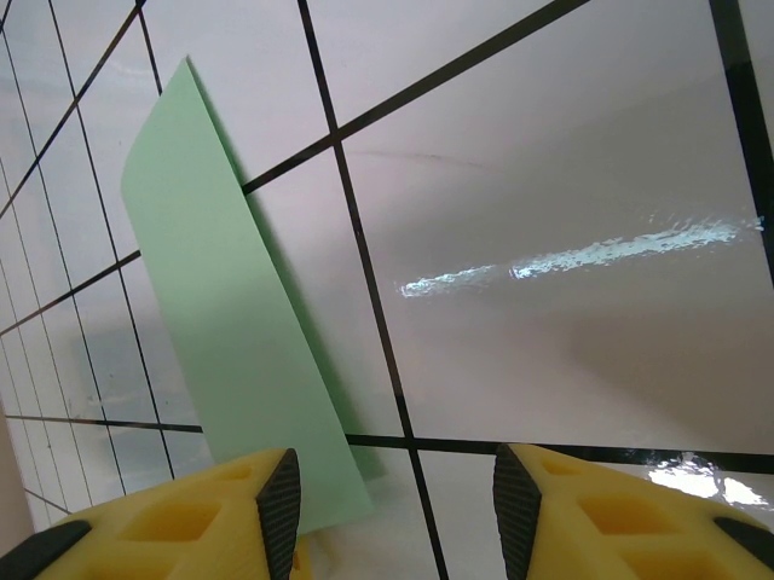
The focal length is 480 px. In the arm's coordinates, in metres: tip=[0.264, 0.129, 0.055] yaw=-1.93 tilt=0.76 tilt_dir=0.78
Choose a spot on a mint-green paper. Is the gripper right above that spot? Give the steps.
Mint-green paper: pixel (259, 395)
Where the gripper would land: (508, 400)
Gap right in the image ≈ -0.113 m
Gap up in the image ≈ -0.024 m
Image right, in the arm's axes = (cos(yaw), sin(yaw)) = (cos(-1.93), sin(-1.93)) = (-0.352, -0.936)
Image up, in the arm's axes = (-sin(yaw), cos(yaw)) = (0.936, -0.352)
Move = gap right × image right + gap up × image up = -0.113 × (-0.352, -0.936) + (-0.024) × (0.936, -0.352) = (0.017, 0.114) m
Goal = tip + move = (0.264, 0.129) + (0.017, 0.114) = (0.281, 0.243) m
Distance to move = √(0.017² + 0.114²) = 0.115 m
Lined up (within 0.02 m)? 0.115 ≥ 0.02, so no
